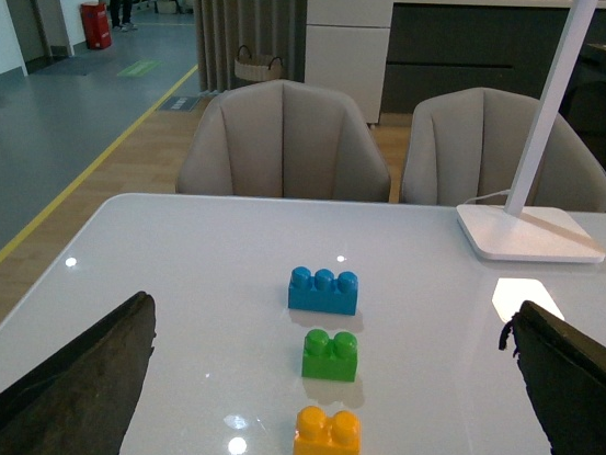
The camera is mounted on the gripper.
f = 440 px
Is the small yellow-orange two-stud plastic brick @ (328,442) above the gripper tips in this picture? no
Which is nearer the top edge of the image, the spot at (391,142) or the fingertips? the spot at (391,142)
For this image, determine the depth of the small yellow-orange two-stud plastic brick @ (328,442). about 40.3 centimetres
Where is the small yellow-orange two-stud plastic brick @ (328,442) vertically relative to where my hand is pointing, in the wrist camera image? 31.2 centimetres down
